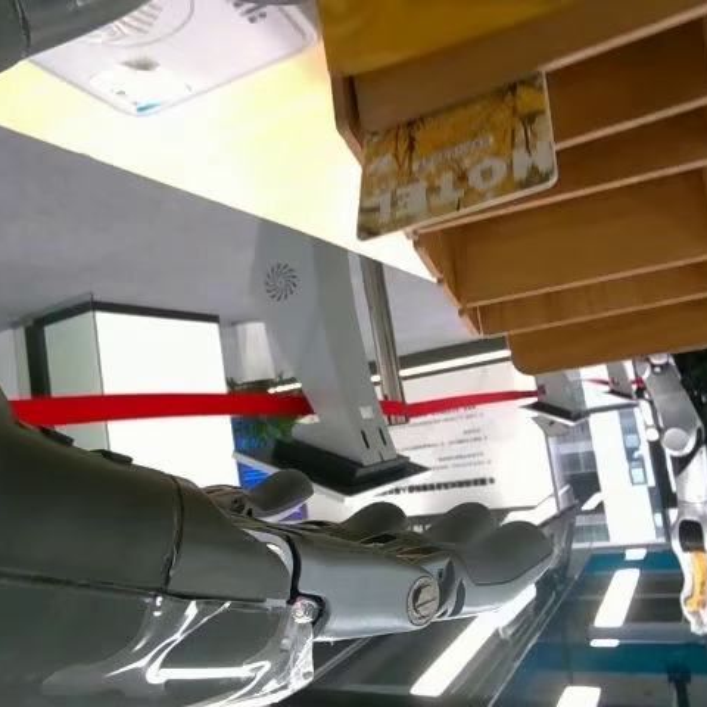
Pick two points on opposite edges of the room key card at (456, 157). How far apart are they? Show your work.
True size ~ 5.5 cm
Endpoints: (360, 187), (551, 128)
Size in pixels = sqrt((551 - 360)**2 + (187 - 128)**2) = 200 px
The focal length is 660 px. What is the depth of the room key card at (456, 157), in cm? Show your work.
Distance = focal length * true size / size in pixels = 660 * 5.5 / 200 = 18.1 cm
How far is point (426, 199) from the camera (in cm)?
17.5
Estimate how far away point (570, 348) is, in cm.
31.3
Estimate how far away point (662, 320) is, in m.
0.298
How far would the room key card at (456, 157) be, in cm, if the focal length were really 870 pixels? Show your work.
Distance = focal length * true size / size in pixels = 870 * 5.5 / 200 = 23.9 cm
